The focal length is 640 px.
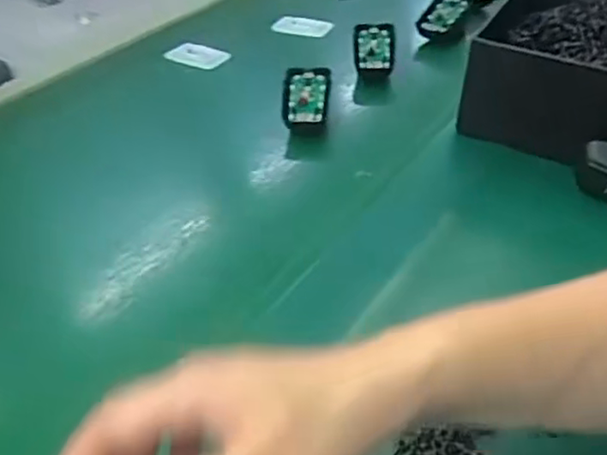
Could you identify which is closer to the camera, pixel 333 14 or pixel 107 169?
pixel 107 169

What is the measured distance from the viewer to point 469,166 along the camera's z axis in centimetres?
54.6

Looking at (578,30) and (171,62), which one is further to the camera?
(171,62)

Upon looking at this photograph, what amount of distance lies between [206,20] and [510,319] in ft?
1.99

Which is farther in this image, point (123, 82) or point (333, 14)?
point (333, 14)

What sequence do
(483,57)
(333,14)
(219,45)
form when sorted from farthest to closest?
(333,14) → (219,45) → (483,57)

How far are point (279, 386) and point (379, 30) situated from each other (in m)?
0.53

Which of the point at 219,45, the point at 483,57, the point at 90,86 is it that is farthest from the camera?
the point at 219,45

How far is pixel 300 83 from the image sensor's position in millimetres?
593

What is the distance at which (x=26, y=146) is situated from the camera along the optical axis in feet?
2.12

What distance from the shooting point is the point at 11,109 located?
24.45 inches

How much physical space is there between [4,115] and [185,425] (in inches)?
19.33

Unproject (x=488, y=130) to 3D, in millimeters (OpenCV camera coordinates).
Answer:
(157, -82, 547)

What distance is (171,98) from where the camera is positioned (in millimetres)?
700

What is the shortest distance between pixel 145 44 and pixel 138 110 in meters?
0.09

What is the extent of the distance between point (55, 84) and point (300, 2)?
1.164 feet

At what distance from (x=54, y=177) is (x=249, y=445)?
53.3 centimetres

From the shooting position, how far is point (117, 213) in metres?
0.72

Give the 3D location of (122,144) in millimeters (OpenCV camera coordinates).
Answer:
(-197, -90, 695)

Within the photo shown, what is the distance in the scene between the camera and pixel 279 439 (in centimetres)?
22.1

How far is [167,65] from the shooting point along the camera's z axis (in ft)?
2.30

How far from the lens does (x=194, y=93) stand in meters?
0.71

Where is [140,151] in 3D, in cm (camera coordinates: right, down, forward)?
(-18.0, -8.4, 70.8)
